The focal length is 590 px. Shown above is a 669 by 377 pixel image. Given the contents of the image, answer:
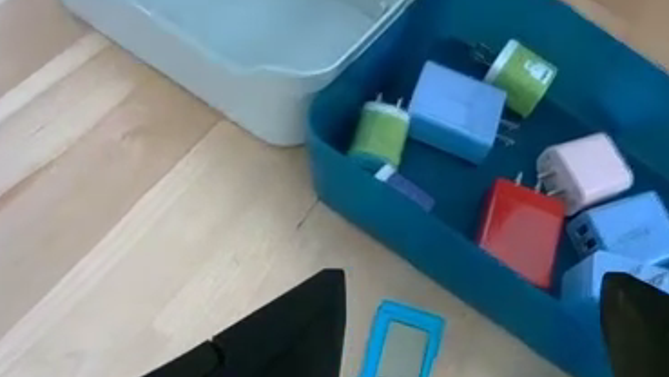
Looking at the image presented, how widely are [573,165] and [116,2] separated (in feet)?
0.886

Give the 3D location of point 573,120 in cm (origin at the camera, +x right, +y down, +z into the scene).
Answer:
(17.0, -4.8, 39.7)

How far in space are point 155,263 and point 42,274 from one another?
49mm

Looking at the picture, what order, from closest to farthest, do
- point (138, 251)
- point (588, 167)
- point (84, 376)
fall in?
point (84, 376)
point (138, 251)
point (588, 167)

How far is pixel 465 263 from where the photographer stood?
0.289 metres

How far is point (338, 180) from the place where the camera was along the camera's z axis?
30.5 centimetres

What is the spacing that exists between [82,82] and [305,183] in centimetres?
13.6

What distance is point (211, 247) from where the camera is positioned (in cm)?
31.6

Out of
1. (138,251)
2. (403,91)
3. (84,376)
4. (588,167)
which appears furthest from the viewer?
(403,91)

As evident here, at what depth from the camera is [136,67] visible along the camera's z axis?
35.9 cm

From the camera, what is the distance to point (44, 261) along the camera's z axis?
0.300 metres

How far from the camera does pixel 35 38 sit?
357 mm

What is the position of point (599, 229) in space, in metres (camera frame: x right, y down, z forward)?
(0.155, 0.024, 0.325)

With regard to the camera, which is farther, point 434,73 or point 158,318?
point 434,73

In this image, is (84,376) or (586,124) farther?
(586,124)

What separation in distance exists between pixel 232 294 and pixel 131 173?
8.6 centimetres

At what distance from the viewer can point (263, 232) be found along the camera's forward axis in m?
0.324

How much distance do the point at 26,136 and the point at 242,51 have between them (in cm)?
12.7

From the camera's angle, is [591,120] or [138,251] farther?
[591,120]

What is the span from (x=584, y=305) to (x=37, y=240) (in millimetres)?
275

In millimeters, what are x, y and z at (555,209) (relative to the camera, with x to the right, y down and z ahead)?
(129, 12, 327)

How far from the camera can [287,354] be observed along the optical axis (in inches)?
2.95

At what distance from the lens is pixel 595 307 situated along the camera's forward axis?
284 mm
